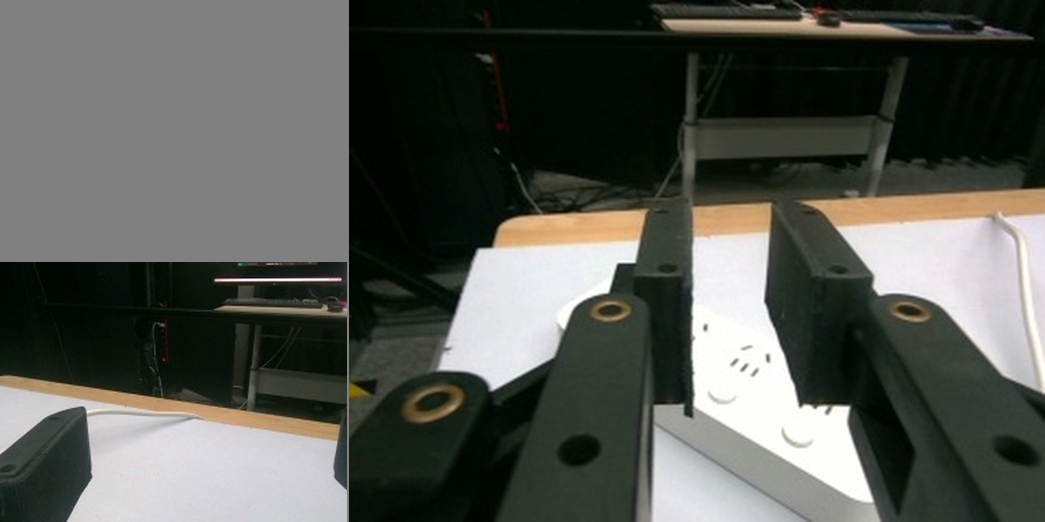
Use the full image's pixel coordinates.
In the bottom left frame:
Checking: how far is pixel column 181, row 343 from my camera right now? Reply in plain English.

The depth is 235 centimeters.

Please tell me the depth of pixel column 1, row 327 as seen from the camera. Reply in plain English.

It's roughly 141 centimeters from the lens.

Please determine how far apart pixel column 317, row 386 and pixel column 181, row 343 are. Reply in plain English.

About 108 centimeters.

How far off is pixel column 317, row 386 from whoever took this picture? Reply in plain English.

164 centimeters or so.

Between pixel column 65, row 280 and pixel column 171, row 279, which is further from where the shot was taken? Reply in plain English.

pixel column 171, row 279

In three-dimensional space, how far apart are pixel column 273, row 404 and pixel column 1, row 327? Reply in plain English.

Somewhere around 175 centimeters.

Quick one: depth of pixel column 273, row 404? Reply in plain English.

Estimated at 217 centimeters.

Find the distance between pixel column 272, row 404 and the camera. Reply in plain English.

Looks like 216 centimeters.

